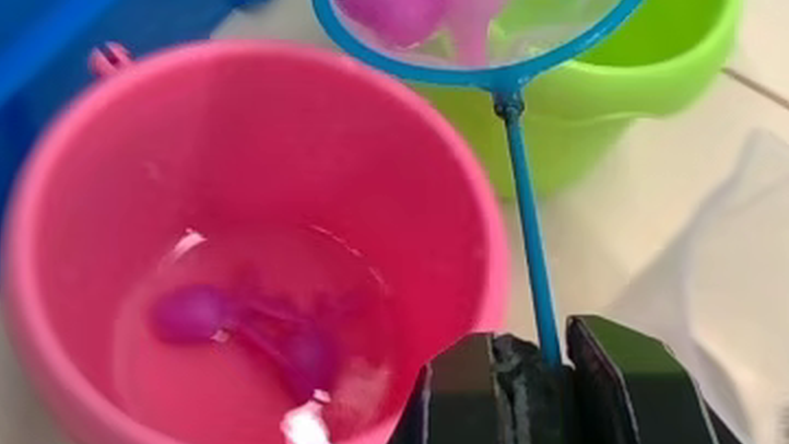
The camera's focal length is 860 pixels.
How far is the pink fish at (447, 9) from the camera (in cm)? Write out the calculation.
Physical size ≈ 3.4 cm
Edges: (347, 14), (504, 7)
Size in pixels = √((504 − 347)² + (14 − 7)²) = 157 px
Distance from the camera = focal length × physical size ÷ size in pixels = 860 × 3.4 ÷ 157 = 18.6 cm
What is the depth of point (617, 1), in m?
0.18
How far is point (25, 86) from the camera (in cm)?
20.0
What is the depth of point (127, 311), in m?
0.23
